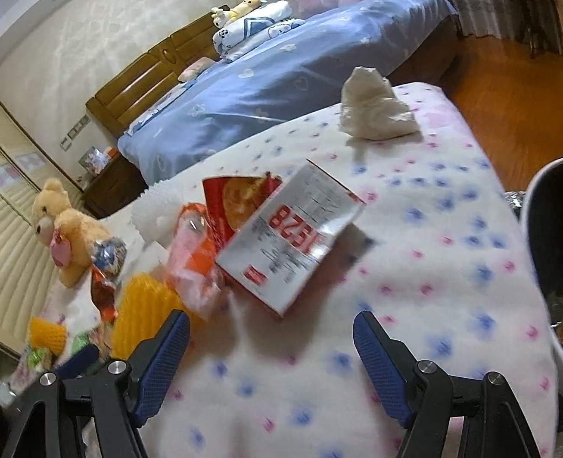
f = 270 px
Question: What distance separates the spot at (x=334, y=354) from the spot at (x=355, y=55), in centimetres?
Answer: Best guess: 76.6 centimetres.

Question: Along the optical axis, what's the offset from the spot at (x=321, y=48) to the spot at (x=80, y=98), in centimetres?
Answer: I'd say 105.0 centimetres.

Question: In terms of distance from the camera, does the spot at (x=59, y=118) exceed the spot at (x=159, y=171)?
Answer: yes

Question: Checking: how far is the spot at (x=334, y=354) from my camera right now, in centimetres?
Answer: That's 12.7 centimetres.

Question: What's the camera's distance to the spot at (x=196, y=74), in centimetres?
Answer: The spot at (x=196, y=74) sits about 197.5 centimetres away.

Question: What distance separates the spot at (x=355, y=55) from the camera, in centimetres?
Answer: Its depth is about 61.9 centimetres.

